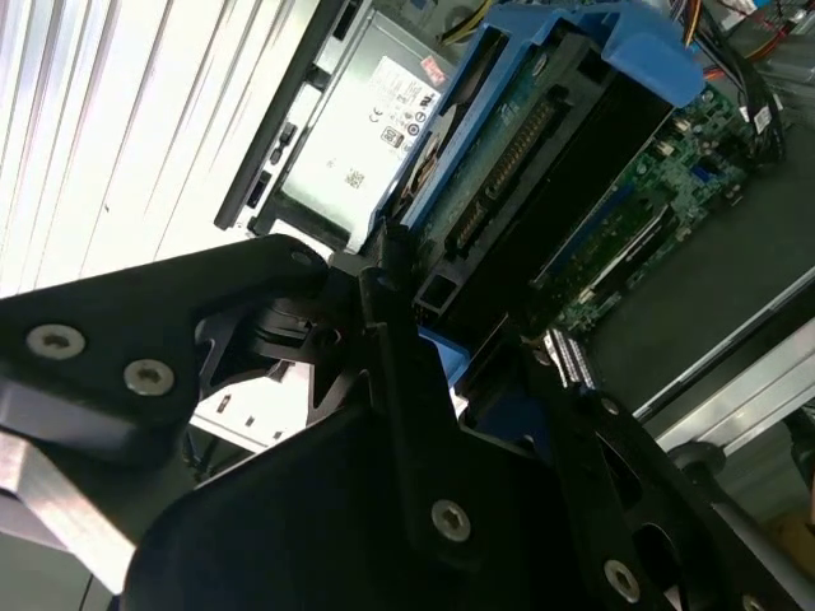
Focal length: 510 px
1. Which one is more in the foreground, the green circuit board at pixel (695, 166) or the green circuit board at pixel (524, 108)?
green circuit board at pixel (524, 108)
